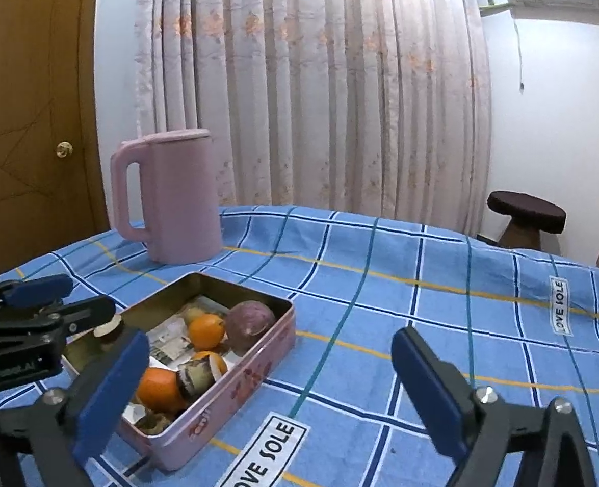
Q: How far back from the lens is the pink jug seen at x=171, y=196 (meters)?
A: 0.46m.
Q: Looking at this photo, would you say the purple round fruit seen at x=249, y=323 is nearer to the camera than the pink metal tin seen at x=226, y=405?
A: No.
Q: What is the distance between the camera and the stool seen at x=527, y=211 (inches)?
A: 63in.
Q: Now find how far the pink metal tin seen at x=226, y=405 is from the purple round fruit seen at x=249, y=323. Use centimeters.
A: 9cm.
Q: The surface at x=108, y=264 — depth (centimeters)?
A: 47cm.
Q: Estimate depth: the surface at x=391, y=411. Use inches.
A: 9in.
